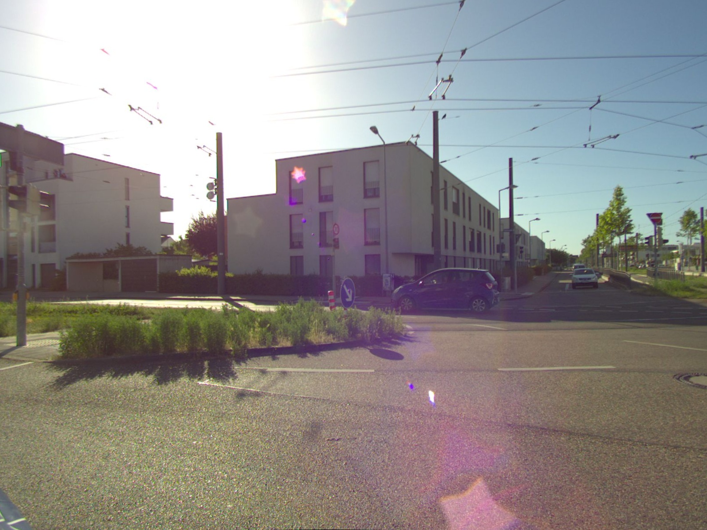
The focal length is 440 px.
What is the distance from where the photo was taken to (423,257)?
33851 millimetres

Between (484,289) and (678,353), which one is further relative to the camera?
(484,289)

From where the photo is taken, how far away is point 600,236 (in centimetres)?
6624

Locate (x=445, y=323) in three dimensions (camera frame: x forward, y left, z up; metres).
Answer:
(12.40, -2.54, -1.59)

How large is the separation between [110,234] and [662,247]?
46128 mm

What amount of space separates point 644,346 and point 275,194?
2572cm

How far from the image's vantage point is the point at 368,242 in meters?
28.0

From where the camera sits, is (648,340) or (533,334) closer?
(648,340)

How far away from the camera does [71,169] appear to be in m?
39.9

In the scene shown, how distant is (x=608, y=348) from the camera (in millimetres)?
7634

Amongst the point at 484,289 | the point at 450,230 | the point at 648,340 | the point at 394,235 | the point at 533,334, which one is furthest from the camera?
the point at 450,230

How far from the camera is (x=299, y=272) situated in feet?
98.1

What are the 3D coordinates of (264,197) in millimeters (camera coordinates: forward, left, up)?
(30567, 6225, 4624)

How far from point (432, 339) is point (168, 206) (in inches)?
1926

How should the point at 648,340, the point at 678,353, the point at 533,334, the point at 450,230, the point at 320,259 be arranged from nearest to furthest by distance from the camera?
the point at 678,353, the point at 648,340, the point at 533,334, the point at 320,259, the point at 450,230

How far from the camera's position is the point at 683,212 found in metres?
71.5

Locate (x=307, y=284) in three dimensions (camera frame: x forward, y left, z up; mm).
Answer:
(25048, 2657, -1059)

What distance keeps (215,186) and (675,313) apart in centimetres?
2356

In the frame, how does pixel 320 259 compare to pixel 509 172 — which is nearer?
pixel 320 259

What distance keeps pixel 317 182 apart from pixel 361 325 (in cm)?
2195

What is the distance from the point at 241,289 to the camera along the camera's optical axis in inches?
1055

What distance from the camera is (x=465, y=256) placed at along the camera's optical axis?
41.0 m

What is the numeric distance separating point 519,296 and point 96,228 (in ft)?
137
